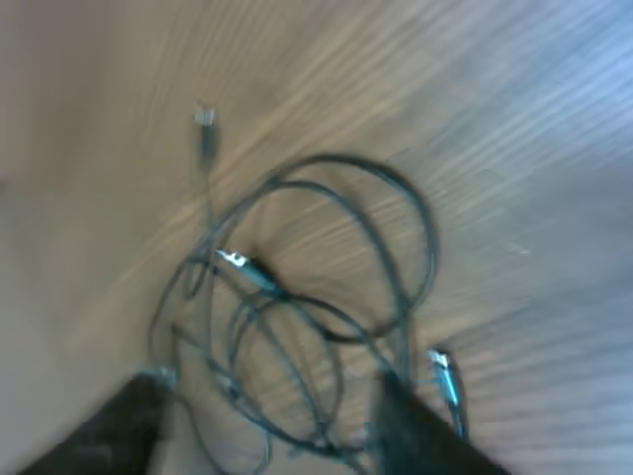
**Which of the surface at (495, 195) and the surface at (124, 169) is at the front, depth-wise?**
surface at (495, 195)

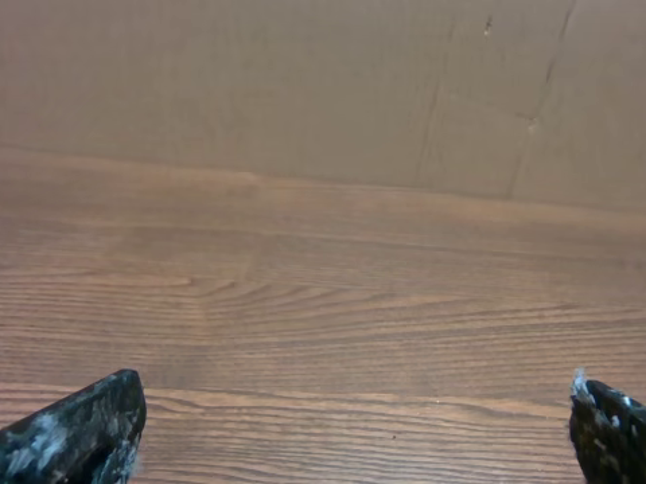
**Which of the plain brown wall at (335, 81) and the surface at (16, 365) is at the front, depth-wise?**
surface at (16, 365)

